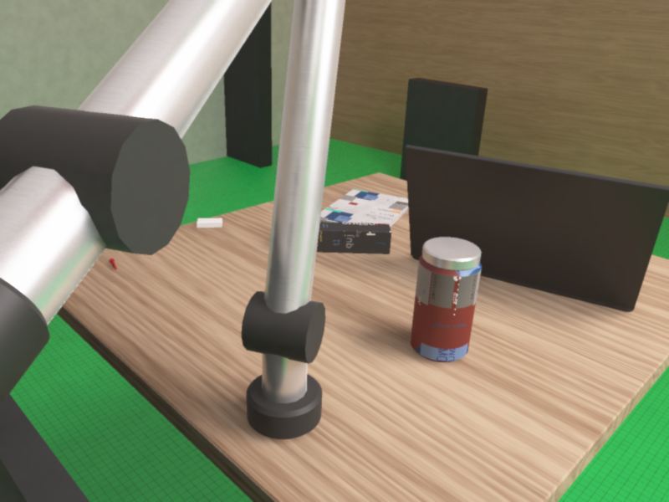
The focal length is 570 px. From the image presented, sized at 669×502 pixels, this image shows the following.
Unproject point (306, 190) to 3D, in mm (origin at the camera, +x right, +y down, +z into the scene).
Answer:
(-25, -55, 523)

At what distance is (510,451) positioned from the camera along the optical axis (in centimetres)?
57.5

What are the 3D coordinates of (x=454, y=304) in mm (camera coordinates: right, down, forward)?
(140, 63, 671)

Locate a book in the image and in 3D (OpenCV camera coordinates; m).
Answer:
[365,208], at (0.064, -0.087, 1.178)

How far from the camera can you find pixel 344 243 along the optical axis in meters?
0.992

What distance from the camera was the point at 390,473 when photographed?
1.781ft

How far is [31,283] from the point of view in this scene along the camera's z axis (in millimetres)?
209

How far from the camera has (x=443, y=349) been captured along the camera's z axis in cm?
69.6

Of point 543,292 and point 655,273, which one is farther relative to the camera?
point 655,273

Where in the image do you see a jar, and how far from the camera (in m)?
(445, 299), 0.669 m

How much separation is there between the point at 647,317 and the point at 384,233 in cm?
41.9

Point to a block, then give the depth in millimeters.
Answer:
(209,222), 1076 millimeters

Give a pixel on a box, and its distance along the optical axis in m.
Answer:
(354,238), 0.988 m

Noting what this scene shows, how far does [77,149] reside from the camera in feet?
0.758

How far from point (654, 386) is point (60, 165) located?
2100 mm

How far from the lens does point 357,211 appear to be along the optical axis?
1163 millimetres

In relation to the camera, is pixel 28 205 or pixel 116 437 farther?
pixel 116 437

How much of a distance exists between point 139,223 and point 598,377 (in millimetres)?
625

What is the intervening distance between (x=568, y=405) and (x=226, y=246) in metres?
0.607

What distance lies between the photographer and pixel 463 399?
2.123 ft

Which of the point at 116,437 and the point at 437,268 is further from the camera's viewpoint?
the point at 116,437
